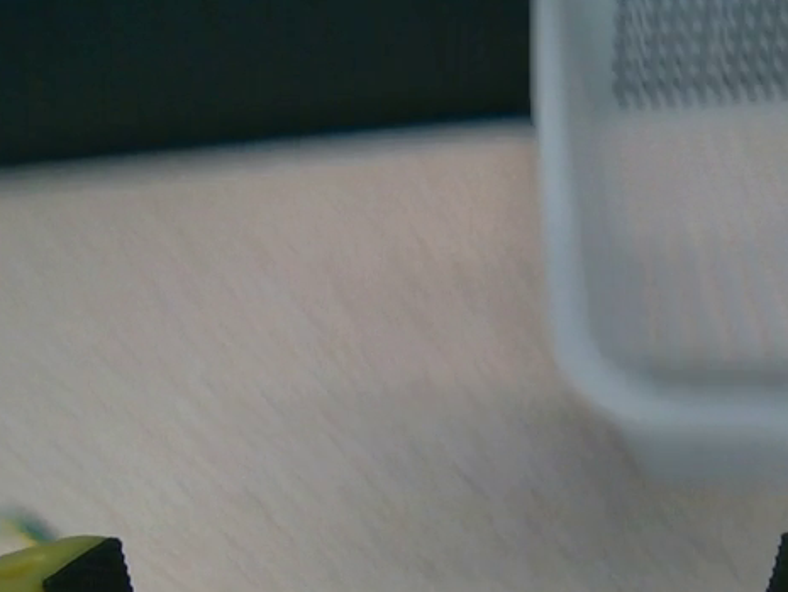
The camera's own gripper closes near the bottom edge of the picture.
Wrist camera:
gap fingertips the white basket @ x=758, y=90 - 44.0 cm
